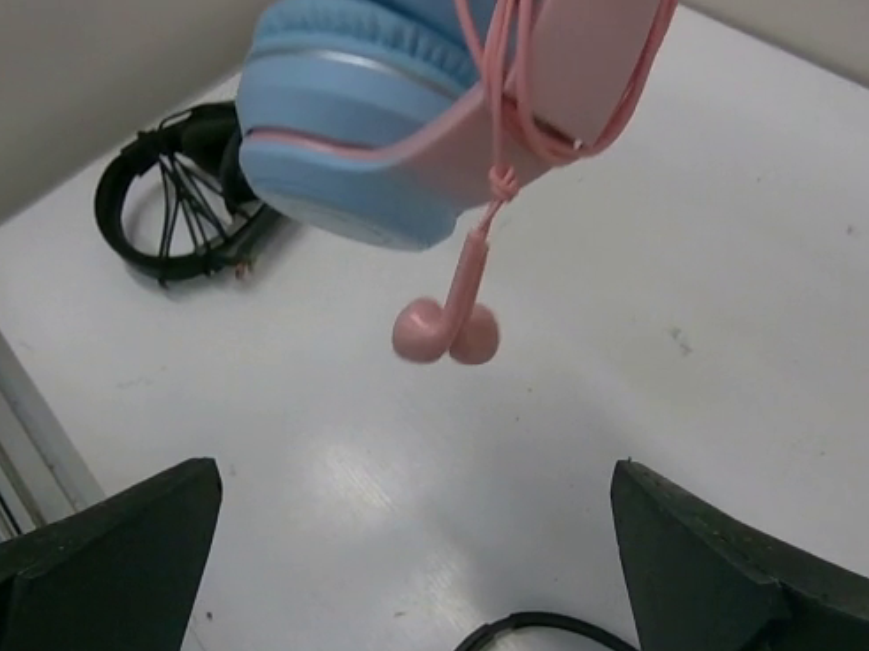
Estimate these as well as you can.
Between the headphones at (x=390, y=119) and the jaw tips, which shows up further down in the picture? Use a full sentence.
The jaw tips are further down in the picture.
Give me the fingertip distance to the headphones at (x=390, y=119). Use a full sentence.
The Euclidean distance from the gripper fingertips to the headphones at (x=390, y=119) is 3.7 in.
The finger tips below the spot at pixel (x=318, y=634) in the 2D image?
No.
